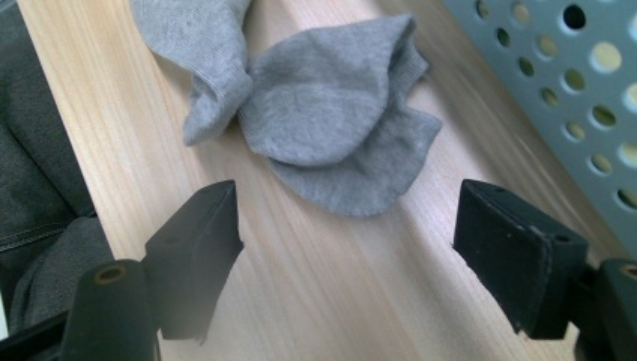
Distance of the surface at (140, 217) from camera < 20 cm? Return a boolean.
Answer:
true
Estimate the camera's range to the basket wall near (586, 83). Answer in a sentence.
Answer:
The camera is separated from the basket wall near (586, 83) by 10.6 cm.
Compare the depth of the surface at (636, 121) and the sock near (323, 113). Which is farther? Answer in a sentence.
Answer:
For the surface at (636, 121) versus the sock near (323, 113), the deeper object is the sock near (323, 113).
What distance is there between the basket wall near (586, 83) and the sock near (323, 113)? Answer in a sentence.
Answer:
In the real scene, the basket wall near (586, 83) and the sock near (323, 113) are separated by 9.2 cm, point to point.
